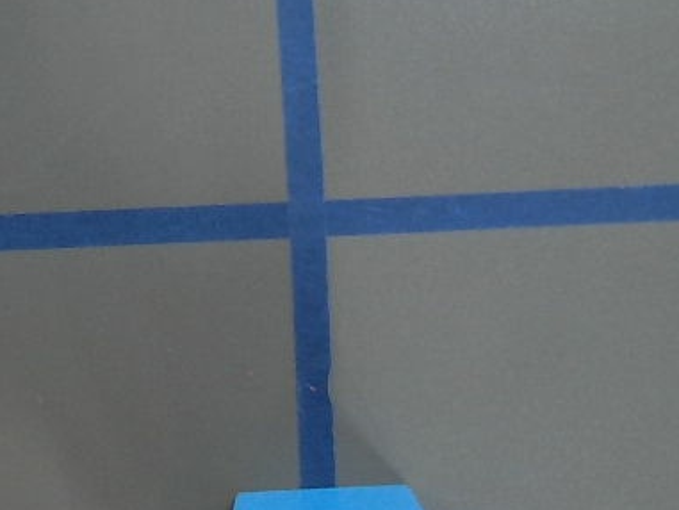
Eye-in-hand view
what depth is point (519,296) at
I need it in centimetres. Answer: 23.3
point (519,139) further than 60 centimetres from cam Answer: No.
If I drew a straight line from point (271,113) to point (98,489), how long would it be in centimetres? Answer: 11.5
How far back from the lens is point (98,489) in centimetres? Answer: 22.5
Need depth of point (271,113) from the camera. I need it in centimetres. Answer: 22.8
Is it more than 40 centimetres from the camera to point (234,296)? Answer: No.
